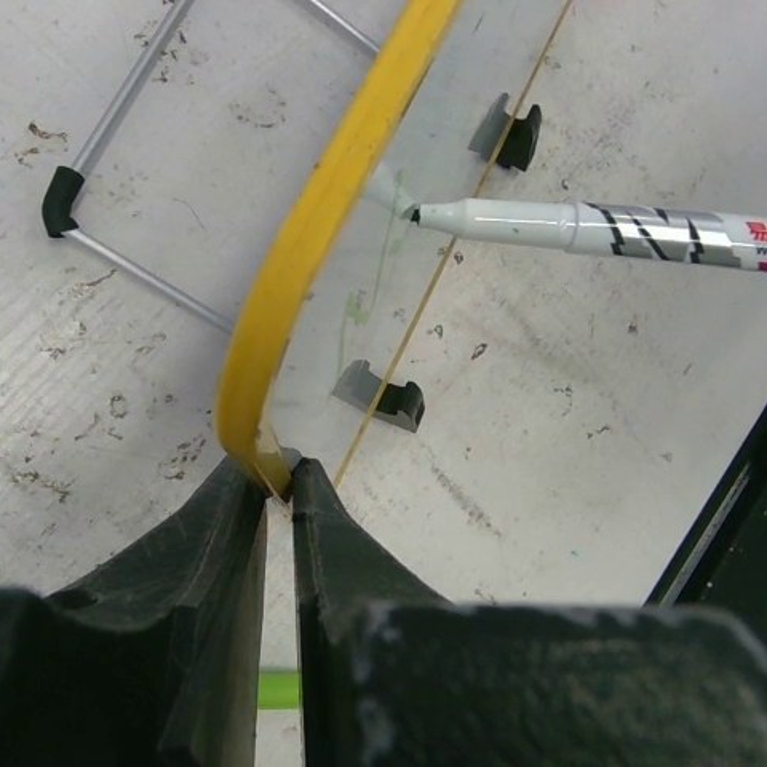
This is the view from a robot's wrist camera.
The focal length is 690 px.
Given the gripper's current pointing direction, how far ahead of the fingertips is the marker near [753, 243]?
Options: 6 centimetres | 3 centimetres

3 centimetres

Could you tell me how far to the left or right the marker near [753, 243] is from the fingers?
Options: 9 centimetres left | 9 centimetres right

9 centimetres right

